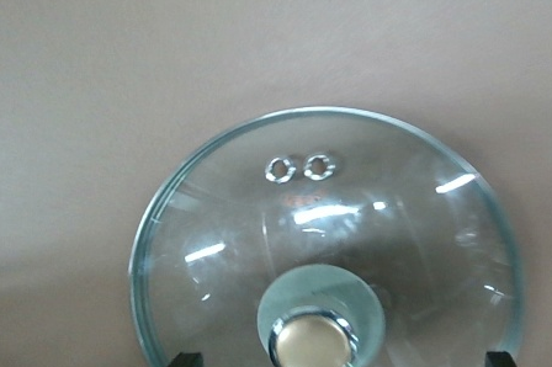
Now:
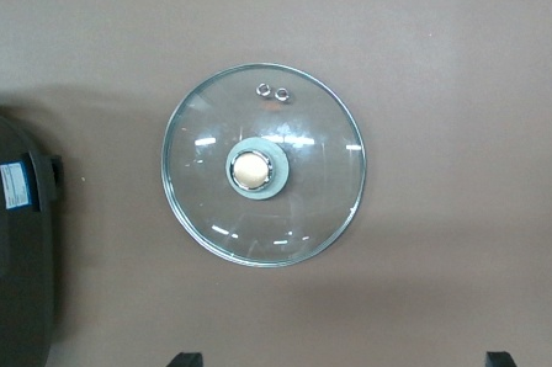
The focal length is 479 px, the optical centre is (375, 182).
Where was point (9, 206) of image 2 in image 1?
out of view
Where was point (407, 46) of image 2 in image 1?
out of view
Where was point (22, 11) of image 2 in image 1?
out of view
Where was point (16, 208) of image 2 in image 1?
out of view
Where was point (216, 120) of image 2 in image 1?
[212, 247]
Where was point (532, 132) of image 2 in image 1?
out of view
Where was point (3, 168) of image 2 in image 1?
out of view
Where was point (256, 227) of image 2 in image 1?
out of view
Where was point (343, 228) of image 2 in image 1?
out of view
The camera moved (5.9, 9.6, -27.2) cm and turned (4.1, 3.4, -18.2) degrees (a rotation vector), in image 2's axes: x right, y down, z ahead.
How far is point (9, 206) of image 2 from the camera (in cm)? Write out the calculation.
Match in image 1: out of view, so can't triangulate
Estimated depth ≈ 45.1 cm
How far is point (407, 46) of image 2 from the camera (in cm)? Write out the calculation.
Match in image 1: out of view, so can't triangulate
Estimated depth ≈ 54.1 cm
